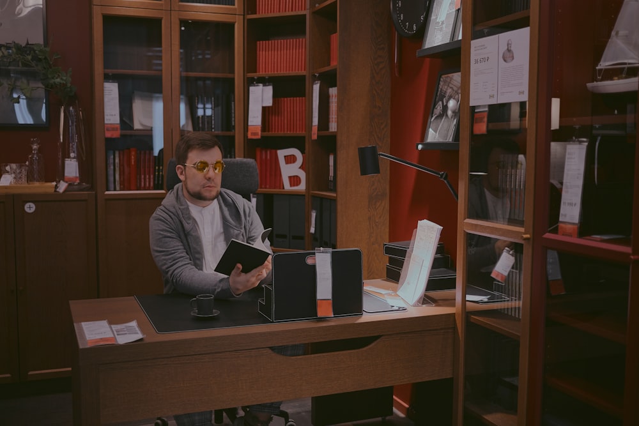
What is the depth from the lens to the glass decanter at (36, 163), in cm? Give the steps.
Opposite edges: (34, 138), (36, 183)
Physical size across the line of sight ≈ 27.9 cm
Size in the image = √((36 - 34)² + (183 - 138)²) = 45 px
Focal length ≈ 620 px
Distance from the camera = focal length × physical size / size in the image = 620 × 27.9 / 45 = 384.4 cm
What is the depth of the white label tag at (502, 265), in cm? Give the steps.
Opposite edges: (512, 250), (496, 280)
Physical size across the line of sight ≈ 11.4 cm
Size in the image = √((512 - 496)² + (280 - 250)²) = 34 px
Distance from the camera = focal length × physical size / size in the image = 620 × 11.4 / 34 = 207.9 cm
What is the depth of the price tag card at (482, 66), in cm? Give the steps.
Opposite edges: (484, 37), (484, 105)
Physical size across the line of sight ≈ 23.2 cm
Size in the image = 105 - 37 = 68 px
Distance from the camera = focal length × physical size / size in the image = 620 × 23.2 / 68 = 211.5 cm
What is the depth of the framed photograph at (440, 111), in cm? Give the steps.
Opposite edges: (448, 72), (439, 142)
Physical size across the line of sight ≈ 31.4 cm
Size in the image = √((448 - 439)² + (142 - 72)²) = 71 px
Distance from the camera = focal length × physical size / size in the image = 620 × 31.4 / 71 = 274.2 cm
